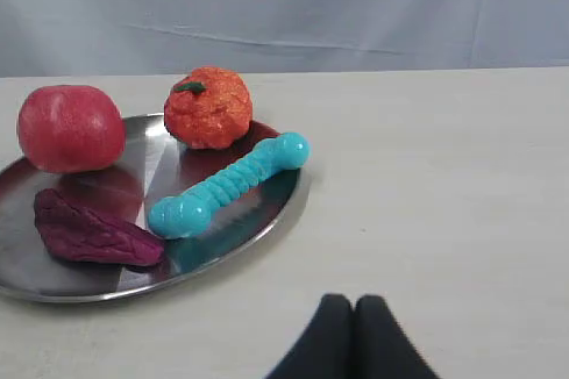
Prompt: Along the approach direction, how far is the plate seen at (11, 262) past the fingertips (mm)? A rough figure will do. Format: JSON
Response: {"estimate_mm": 267}

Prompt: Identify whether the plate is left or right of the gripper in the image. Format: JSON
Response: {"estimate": "left"}

